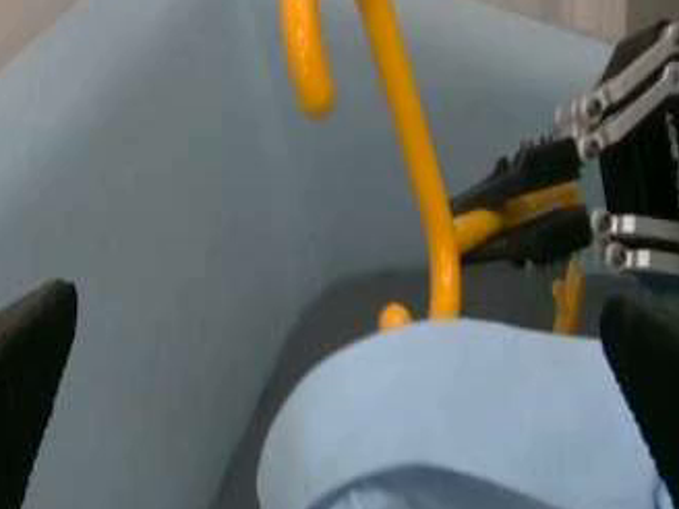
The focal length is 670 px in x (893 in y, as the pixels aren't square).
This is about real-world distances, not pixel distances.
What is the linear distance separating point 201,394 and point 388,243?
291mm

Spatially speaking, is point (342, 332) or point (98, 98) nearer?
point (98, 98)

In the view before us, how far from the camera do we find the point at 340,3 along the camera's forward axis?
749mm

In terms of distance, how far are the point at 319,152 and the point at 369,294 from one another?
14.9 centimetres

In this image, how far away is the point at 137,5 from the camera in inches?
26.57

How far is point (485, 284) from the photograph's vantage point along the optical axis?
2.535 feet

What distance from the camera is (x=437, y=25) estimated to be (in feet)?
2.38

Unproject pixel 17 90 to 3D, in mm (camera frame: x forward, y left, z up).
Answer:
(575, 284, 109)

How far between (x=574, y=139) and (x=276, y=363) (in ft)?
1.90

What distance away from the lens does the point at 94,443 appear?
56.4cm

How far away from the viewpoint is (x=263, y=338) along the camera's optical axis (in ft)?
2.67

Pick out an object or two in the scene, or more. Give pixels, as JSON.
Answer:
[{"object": "hanger", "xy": [392, 81]}]

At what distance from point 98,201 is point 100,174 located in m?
0.02

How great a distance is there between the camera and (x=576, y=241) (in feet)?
1.02

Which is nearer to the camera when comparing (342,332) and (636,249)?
(636,249)

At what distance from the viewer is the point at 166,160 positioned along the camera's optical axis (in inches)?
26.34

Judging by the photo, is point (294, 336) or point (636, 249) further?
point (294, 336)

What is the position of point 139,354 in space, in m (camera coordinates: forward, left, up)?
(0.620, 0.191, -0.072)
